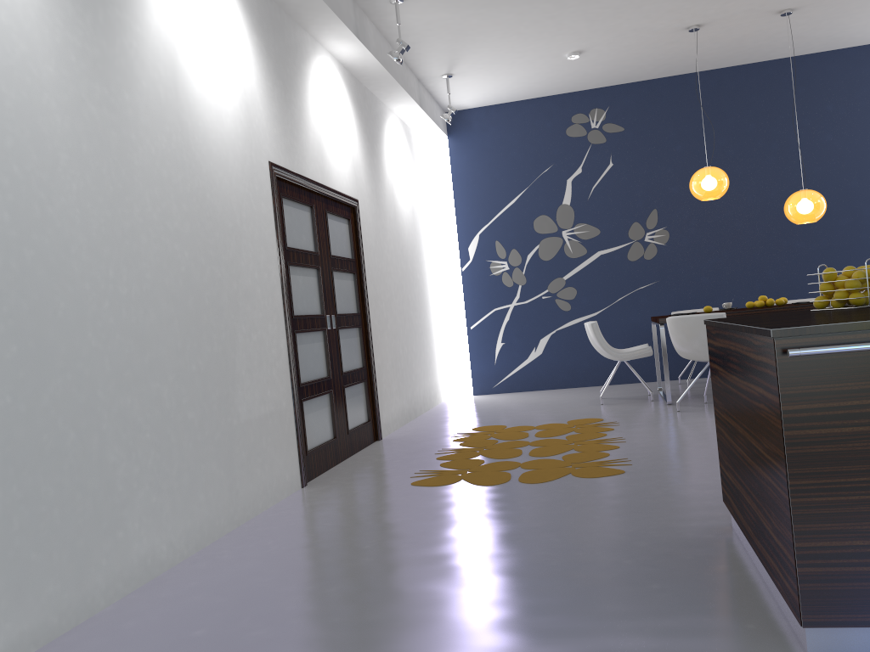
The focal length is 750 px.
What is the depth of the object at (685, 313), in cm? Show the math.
Edges: (671, 313), (700, 312)
Physical size ≈ 28.7 cm
Size in pixels = √((700 - 671)² + (313 - 312)²) = 29 px
Depth = focal length × physical size / size in pixels = 750 × 28.7 / 29 = 742.2 cm
